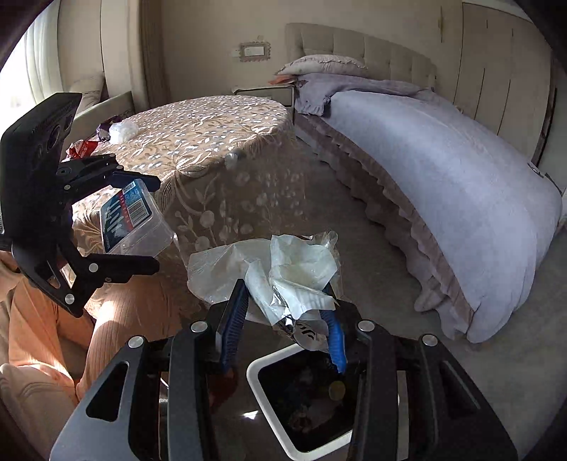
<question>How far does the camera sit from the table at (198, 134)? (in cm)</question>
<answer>36.2</answer>
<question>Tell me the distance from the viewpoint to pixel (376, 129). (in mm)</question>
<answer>752</answer>
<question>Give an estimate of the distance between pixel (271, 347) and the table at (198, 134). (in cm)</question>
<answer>58.7</answer>
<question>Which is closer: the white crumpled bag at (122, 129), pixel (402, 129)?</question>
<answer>white crumpled bag at (122, 129)</answer>
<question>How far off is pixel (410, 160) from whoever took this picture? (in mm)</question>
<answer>607</answer>
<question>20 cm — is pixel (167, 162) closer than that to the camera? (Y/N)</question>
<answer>N</answer>
